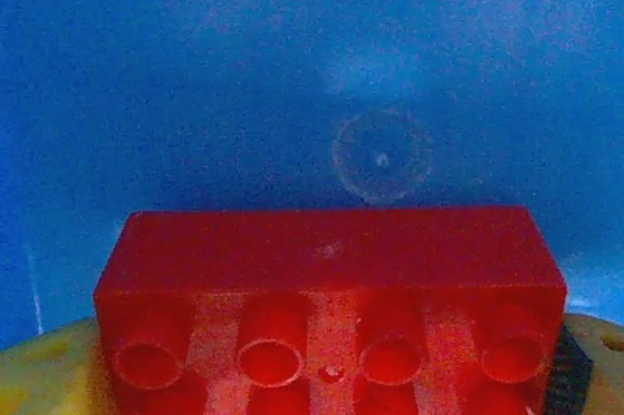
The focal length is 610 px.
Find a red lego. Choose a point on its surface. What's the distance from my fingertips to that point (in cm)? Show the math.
Where the fingertips would meet: pixel (335, 353), depth ≈ 9.3 cm
Red lego: pixel (386, 332), depth ≈ 7.8 cm
Forward = object depth − fingertip depth = 7.8 − 9.3 = -1.5 cm
Right of the fingertips ≈ 0.6 cm
Down from the fingertips ≈ -0.8 cm
Total distance = √(forward² + right² + down²) = √((-1.5)² + 0.6² + (-0.8)²) = 1.8 cm
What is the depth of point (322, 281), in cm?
8.1
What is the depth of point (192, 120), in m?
0.097
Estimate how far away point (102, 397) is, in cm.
7.9
